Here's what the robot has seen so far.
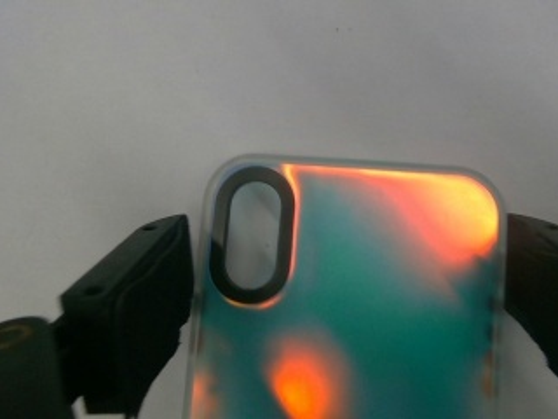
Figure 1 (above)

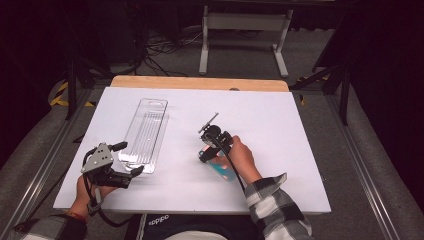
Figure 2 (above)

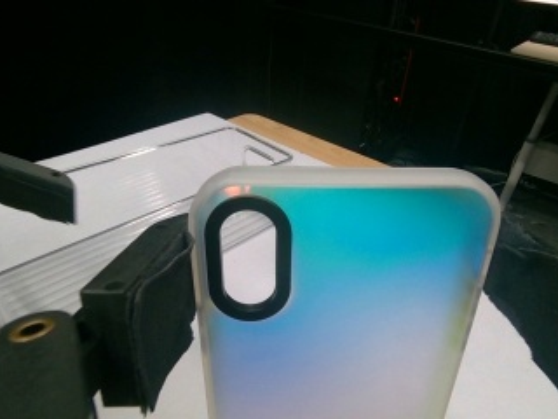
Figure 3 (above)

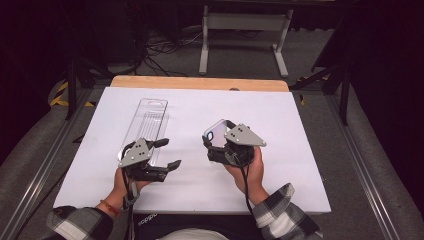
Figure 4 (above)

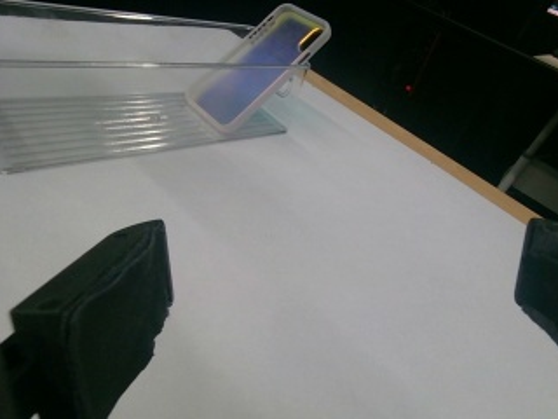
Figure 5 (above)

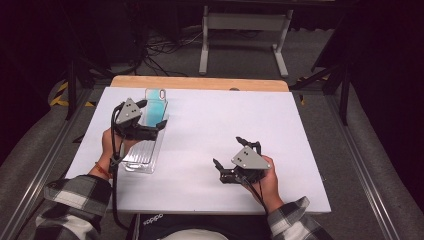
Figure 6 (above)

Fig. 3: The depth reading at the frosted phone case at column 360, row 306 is 0.088 m.
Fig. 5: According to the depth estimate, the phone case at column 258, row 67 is 0.327 m from the camera.
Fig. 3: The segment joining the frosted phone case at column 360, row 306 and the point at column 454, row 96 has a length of 1.929 m.
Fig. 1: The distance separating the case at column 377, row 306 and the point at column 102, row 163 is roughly 0.088 m.
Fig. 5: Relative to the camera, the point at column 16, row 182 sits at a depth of 0.253 m.
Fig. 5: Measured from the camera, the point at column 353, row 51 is 1.628 m away.
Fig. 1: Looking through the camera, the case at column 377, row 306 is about 0.082 m away.
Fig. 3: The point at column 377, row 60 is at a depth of 1.608 m.
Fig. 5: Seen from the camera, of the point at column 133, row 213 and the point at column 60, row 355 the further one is the point at column 133, row 213.
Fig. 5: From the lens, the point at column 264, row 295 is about 0.230 m away.
